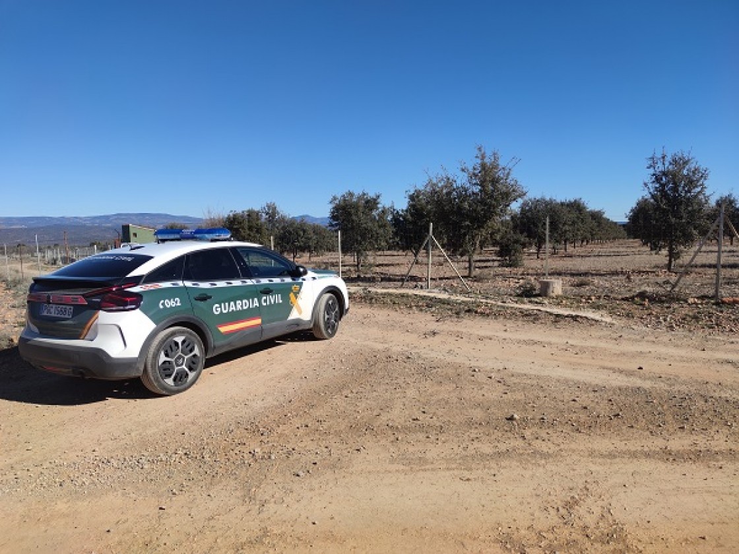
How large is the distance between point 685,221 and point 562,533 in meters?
22.0

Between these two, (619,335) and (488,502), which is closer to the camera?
(488,502)

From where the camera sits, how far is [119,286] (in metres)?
4.82

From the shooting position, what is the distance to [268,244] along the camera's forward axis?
2802 centimetres

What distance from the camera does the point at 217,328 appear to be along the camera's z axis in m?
5.59

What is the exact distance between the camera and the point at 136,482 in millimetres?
3602

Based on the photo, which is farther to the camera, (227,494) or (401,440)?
(401,440)

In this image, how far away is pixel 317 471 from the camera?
3.65 metres

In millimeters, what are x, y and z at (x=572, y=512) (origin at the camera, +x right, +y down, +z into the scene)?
(1253, 1457, 3068)

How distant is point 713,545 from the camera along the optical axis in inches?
109

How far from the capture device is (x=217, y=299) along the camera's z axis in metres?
5.62

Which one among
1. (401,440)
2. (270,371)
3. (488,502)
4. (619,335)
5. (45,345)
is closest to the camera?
(488,502)

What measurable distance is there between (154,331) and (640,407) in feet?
15.6

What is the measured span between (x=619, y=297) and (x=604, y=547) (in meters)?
10.4

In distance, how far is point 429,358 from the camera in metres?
6.55

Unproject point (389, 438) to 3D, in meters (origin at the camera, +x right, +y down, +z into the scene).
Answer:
(0.17, 1.35, 4.14)

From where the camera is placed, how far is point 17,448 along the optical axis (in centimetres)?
416

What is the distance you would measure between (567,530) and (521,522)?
0.85 feet

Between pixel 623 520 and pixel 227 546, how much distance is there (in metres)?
2.35

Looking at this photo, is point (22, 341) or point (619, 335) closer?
point (22, 341)

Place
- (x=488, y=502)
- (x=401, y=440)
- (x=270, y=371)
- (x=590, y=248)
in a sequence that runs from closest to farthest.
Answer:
(x=488, y=502) < (x=401, y=440) < (x=270, y=371) < (x=590, y=248)

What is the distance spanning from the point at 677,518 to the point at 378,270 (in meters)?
26.0

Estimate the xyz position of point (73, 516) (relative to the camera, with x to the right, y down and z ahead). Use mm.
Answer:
(-1915, 1548, 3215)
